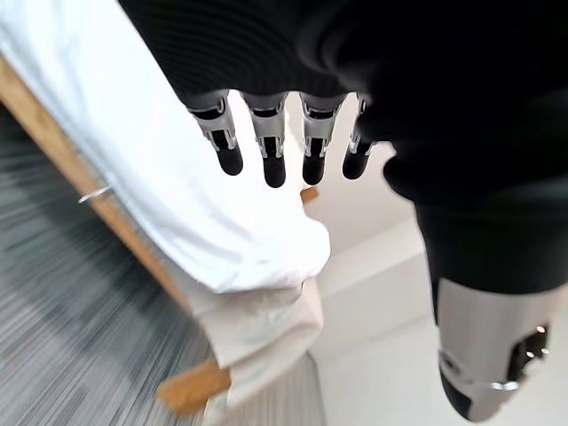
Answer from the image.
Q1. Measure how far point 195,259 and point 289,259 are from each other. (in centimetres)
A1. approx. 20.8 centimetres

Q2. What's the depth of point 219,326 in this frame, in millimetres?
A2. approx. 686 millimetres

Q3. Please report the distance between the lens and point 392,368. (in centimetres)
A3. approx. 173.6 centimetres

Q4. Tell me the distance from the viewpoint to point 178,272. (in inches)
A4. approx. 24.9 inches

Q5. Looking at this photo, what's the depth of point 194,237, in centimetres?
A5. approx. 55.0 centimetres

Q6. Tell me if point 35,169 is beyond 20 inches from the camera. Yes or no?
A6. yes

